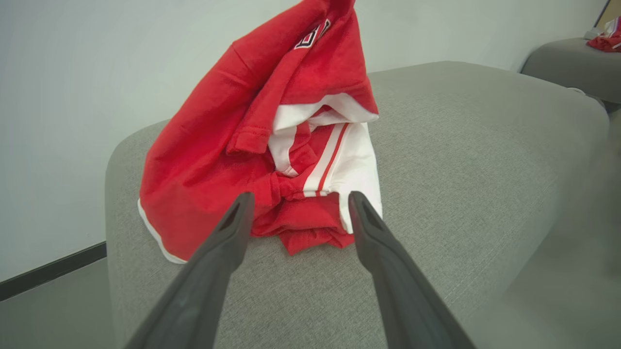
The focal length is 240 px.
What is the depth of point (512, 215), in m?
0.234
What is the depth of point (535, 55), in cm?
107.5
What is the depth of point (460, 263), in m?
0.196
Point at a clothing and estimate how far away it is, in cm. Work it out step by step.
Pixel: (264, 136)
Endpoints: (248, 34), (263, 235)
Size in pixels = √((263 − 248)² + (235 − 34)²) = 202 px
Real size ≈ 13.6 cm
Distance from the camera = focal length × real size / size in pixels = 240 × 13.6 / 202 = 16.2 cm
